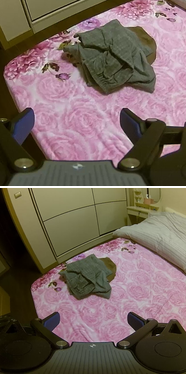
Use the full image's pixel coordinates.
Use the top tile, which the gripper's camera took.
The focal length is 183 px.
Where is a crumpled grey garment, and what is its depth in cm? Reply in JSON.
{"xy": [117, 63], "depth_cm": 56.9}
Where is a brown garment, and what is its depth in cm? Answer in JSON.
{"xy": [146, 41], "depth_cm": 69.5}
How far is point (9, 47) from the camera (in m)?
1.63
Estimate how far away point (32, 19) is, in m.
1.61
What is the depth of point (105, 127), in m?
0.50
